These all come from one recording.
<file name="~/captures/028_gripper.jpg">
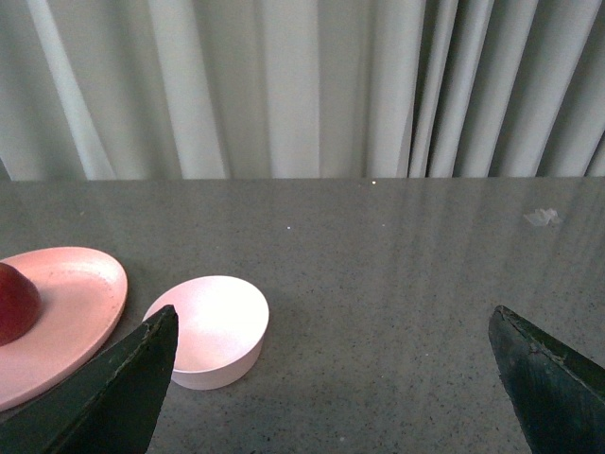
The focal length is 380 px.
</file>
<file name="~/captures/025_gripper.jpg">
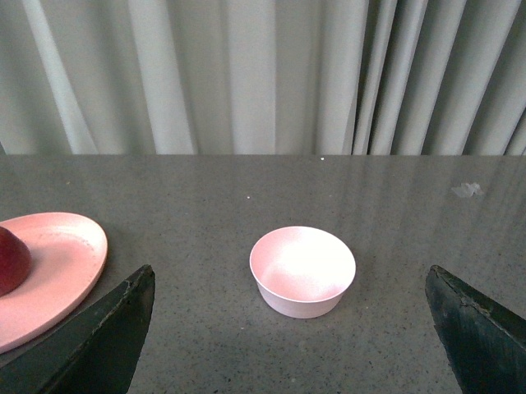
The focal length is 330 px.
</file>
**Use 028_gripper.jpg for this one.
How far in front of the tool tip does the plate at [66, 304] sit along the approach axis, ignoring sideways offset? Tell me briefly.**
Roughly 25.7 centimetres.

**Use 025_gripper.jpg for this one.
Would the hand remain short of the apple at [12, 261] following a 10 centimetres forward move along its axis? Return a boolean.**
true

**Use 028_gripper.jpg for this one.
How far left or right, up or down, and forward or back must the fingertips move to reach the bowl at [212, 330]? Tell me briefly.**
Travel 10.6 centimetres left, 22.3 centimetres down and 21.8 centimetres forward.

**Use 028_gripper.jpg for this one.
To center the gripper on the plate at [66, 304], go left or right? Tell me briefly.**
Left, as far as I can tell.

